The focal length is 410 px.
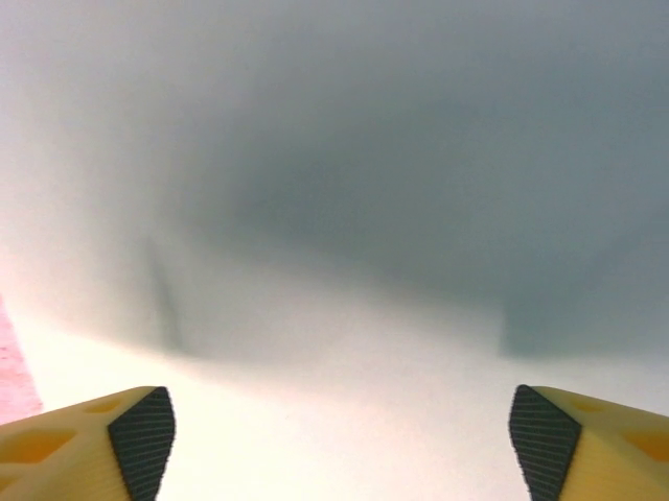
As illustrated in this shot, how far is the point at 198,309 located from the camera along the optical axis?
103mm

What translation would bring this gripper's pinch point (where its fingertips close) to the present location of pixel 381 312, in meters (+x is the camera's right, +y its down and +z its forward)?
(0.010, -0.020, 0.009)

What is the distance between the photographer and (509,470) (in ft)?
0.398

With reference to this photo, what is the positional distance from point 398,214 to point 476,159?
2.0 centimetres

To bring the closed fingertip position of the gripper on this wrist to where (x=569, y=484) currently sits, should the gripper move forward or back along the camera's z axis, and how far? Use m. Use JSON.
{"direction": "back", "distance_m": 0.021}

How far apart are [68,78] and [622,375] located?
0.490ft

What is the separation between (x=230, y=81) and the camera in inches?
3.24

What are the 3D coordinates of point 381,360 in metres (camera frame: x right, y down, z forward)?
(0.012, 0.028, 0.107)

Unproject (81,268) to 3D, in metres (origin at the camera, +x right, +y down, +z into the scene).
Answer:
(-0.062, 0.003, 0.099)

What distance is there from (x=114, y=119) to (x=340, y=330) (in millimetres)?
70

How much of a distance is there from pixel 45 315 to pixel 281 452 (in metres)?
0.075

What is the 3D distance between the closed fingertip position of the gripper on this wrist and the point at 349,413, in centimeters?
2.4

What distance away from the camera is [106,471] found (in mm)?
69

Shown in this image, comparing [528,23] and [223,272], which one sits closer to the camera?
[528,23]

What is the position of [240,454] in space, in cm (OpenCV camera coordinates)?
(-2.8, 6.0, 12.1)

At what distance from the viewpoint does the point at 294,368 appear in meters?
0.109

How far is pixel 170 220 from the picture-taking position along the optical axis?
3.69 inches

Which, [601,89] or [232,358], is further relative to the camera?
[232,358]

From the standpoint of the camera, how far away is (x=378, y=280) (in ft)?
0.323

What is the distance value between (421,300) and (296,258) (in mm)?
32

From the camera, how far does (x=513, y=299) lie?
10.0 centimetres

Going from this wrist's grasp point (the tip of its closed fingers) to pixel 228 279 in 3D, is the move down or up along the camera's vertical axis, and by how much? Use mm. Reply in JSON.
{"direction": "up", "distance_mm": 29}

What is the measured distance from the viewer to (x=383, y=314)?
102 mm

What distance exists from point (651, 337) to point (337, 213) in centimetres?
8.6
